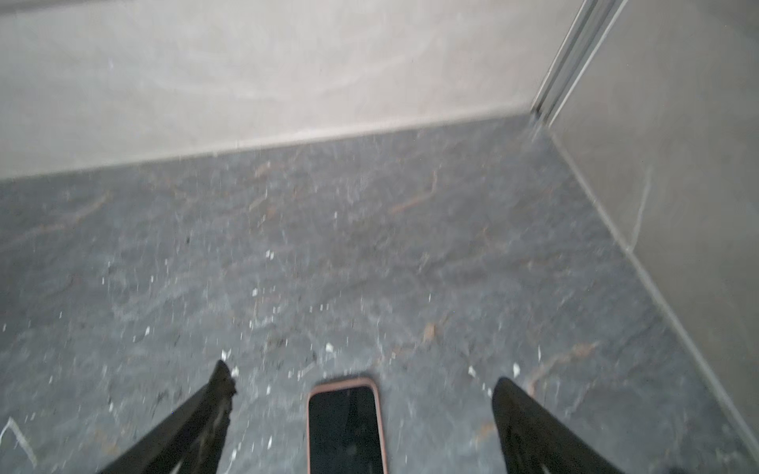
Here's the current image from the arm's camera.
Along the approach vector, what's the offset from the TCP to the pink case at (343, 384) (inches)? Leave out the unit.
4.9

Along the approach vector, what's the offset from the TCP to the phone (inches)? Leave out the unit.
3.8

Horizontal and vertical move so the jaws point at the phone (inches)? Leave out the unit. Use signs: + is right and up.
(-0.6, -7.5)

How far left or right should I steer the arm to line up with the pink case (inches)? Leave out the unit. Positive means right.
-0.7

